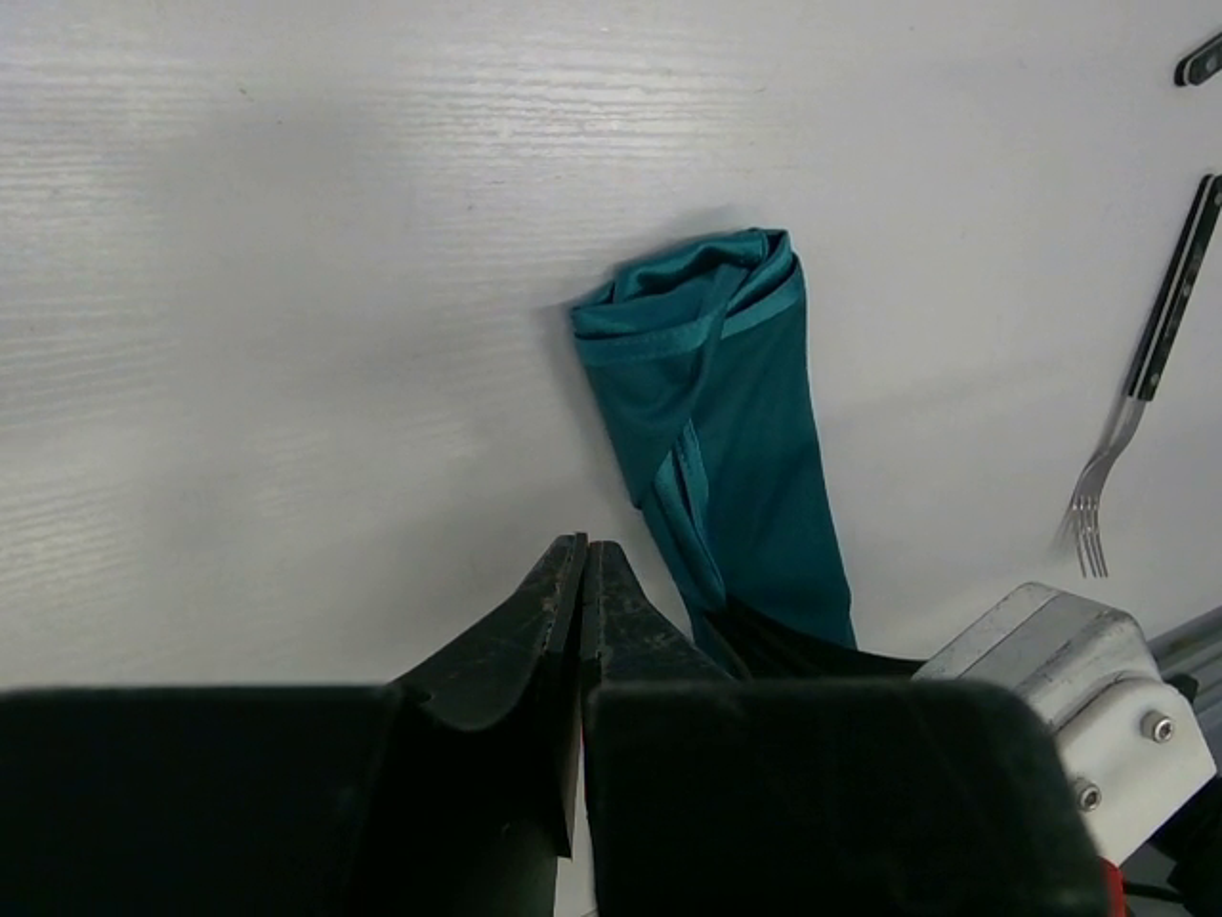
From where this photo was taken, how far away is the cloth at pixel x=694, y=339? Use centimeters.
24.0 cm
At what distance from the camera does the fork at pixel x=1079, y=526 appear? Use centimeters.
42.2 cm
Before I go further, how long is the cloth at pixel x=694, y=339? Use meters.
0.134 m
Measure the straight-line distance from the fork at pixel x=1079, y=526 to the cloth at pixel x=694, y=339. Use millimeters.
309 mm
